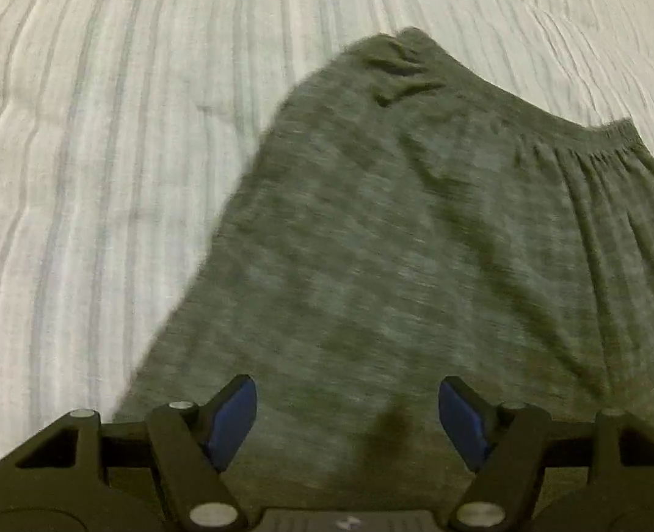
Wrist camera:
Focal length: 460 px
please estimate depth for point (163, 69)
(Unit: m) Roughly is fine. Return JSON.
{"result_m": 0.23}
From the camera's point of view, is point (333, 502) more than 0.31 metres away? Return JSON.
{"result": false}
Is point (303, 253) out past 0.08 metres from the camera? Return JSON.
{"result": true}
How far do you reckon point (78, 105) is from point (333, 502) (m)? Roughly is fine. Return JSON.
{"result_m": 0.23}
